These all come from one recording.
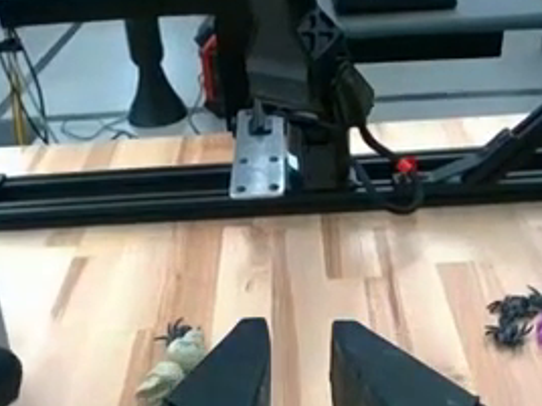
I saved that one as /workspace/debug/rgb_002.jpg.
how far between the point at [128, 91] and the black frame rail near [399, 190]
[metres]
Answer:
2.752
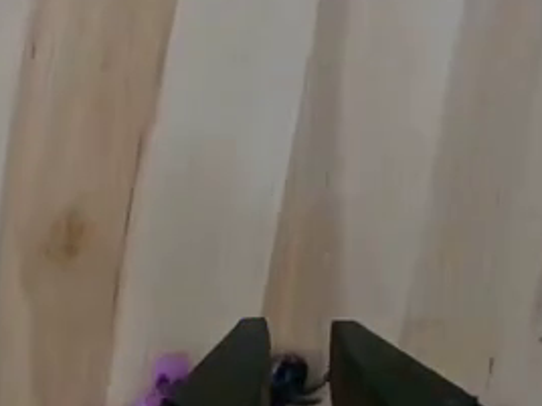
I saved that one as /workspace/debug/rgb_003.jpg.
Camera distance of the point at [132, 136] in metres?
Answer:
0.202
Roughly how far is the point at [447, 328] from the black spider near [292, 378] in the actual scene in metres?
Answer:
0.054
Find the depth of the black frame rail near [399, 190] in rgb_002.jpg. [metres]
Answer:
0.589
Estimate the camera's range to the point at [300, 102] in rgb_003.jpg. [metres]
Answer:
0.209
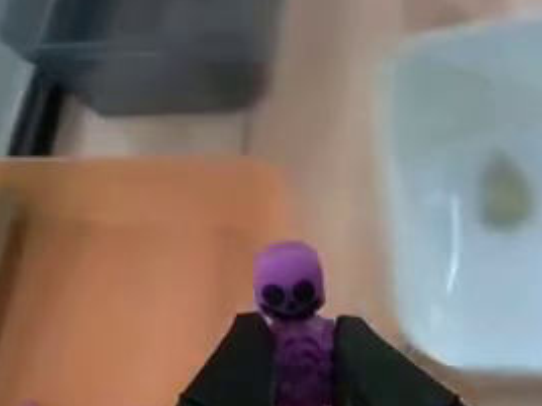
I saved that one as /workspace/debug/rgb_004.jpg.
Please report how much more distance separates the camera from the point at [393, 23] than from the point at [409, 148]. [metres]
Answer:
0.073
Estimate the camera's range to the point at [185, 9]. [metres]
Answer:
0.430
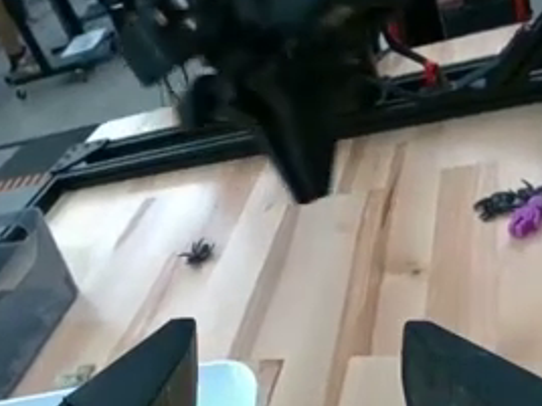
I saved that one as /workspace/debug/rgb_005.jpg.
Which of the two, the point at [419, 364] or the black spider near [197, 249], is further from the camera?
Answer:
black spider near [197, 249]
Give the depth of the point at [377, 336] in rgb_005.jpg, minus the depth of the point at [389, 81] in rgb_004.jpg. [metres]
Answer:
0.137
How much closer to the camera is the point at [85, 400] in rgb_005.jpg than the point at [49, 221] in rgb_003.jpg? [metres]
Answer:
0.126
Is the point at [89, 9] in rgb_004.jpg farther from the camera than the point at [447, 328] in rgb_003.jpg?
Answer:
yes
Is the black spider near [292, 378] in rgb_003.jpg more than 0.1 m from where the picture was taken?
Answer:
yes
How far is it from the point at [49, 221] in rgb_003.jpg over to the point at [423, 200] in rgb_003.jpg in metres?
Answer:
0.119
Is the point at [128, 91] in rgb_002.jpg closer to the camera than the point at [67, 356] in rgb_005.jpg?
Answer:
no
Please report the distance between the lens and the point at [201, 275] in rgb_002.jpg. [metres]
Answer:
0.536
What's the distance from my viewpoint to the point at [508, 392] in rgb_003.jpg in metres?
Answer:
0.219
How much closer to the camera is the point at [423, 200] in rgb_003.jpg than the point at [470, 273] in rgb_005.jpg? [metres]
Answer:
0.213
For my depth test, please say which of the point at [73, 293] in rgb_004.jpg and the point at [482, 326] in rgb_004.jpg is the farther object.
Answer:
point at [73, 293] in rgb_004.jpg
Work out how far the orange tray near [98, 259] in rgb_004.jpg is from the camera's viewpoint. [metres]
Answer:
0.370
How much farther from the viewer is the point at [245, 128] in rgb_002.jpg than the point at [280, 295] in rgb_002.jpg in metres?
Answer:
0.193
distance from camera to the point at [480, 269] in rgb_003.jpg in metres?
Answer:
0.217
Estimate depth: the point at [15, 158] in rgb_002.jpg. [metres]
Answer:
0.735
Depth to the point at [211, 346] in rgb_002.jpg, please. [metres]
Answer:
0.465
